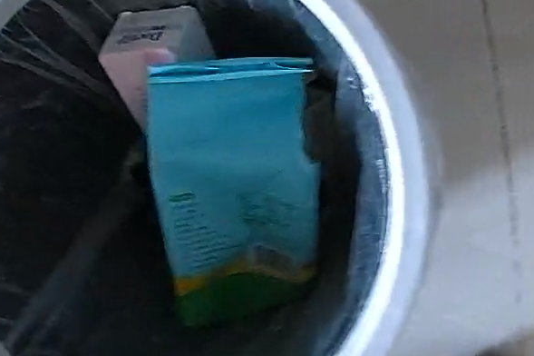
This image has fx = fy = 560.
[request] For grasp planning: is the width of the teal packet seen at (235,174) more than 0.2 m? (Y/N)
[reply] N
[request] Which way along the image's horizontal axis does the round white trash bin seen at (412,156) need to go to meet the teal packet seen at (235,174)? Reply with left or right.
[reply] left
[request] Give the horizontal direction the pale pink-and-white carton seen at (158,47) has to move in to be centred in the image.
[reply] right
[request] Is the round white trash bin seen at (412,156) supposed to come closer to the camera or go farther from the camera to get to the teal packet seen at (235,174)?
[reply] farther
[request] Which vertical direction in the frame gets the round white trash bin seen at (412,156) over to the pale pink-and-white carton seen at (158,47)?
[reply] up
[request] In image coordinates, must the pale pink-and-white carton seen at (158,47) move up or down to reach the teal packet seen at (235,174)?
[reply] down
